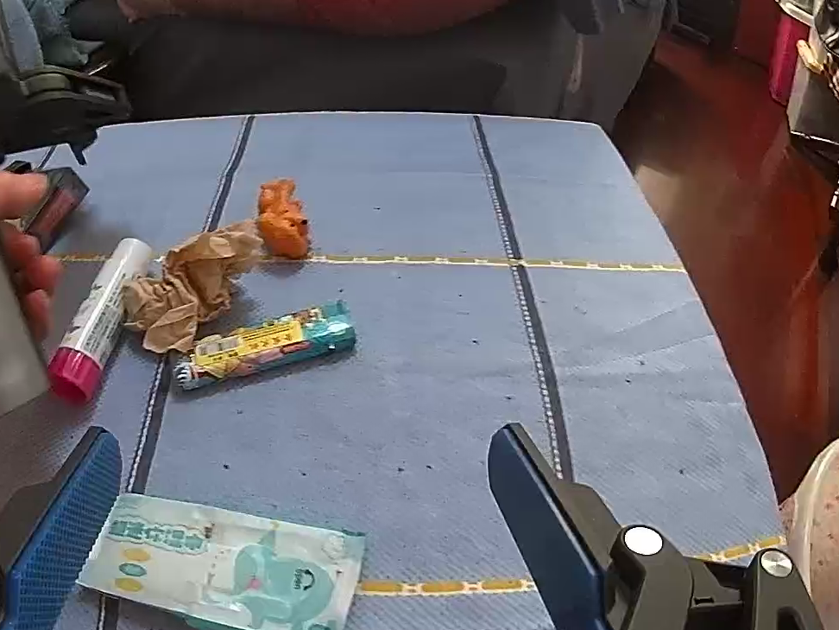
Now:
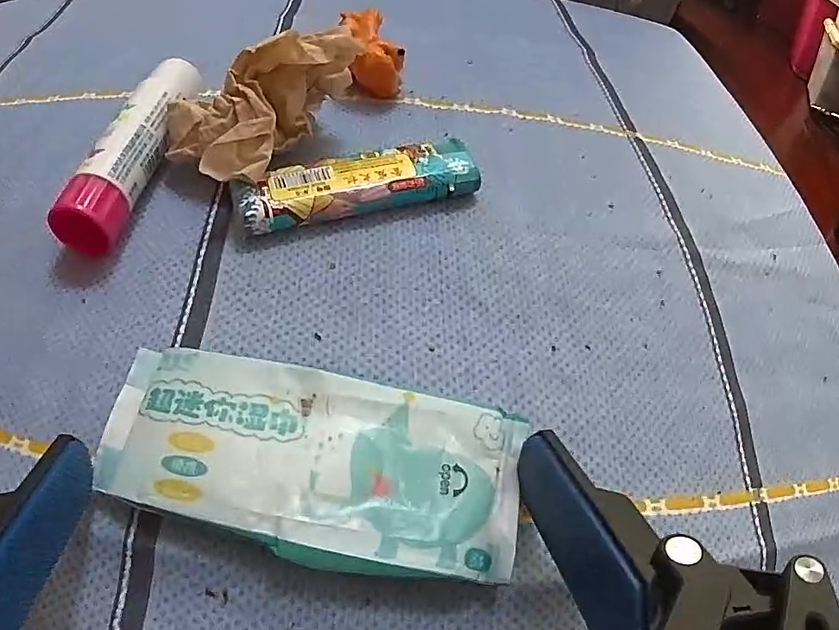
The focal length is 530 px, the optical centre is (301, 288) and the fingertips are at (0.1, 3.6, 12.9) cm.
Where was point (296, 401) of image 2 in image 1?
[202, 529]
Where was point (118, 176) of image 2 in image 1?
[91, 348]
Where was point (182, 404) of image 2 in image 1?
[131, 531]
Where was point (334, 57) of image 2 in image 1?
[239, 249]
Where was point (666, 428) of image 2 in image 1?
[490, 526]
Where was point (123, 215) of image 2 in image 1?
[96, 376]
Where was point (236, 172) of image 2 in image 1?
[170, 346]
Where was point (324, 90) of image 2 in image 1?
[239, 268]
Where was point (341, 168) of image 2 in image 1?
[247, 336]
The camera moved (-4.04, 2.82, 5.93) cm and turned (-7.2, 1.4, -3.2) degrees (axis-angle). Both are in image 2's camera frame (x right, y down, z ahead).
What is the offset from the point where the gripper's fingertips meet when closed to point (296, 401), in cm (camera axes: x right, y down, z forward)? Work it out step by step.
Match in image 1: (202, 529)
Lens distortion: too large to triangulate
Estimated depth ≈ 11.2 cm
Right of the camera = (x - centre x) · depth / focal length = (296 - 301) · 11.2 / 530 = -0.1 cm
Down from the camera = (y - centre y) · depth / focal length = (401 - 288) · 11.2 / 530 = 2.4 cm
From the fingertips = (right, down, depth) - fingertips = (-0.1, 2.4, 11.2) - (0.1, 3.6, 12.9) = (-0.2, -1.2, -1.7) cm
Between the fingers? maybe
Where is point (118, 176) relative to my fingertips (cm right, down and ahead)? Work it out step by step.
Match in image 1: (91, 348)
Lens distortion: too large to triangulate
Estimated depth ≈ 15.4 cm
Right of the camera ≈ -5.6 cm
Down from the camera ≈ -3.5 cm
From the fingertips = (right, down, depth) - fingertips = (-5.6, -3.5, 15.4) - (0.1, 3.6, 12.9) = (-5.7, -7.1, 2.5) cm
Between the fingers? no
